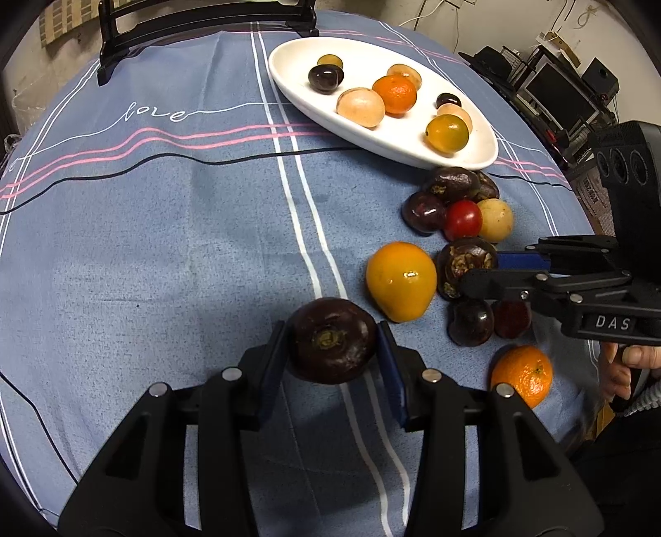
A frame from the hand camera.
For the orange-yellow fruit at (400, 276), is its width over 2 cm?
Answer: yes
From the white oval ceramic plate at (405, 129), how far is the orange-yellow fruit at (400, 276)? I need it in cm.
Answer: 16.5 cm
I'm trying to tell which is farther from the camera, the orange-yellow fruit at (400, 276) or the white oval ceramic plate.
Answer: the white oval ceramic plate
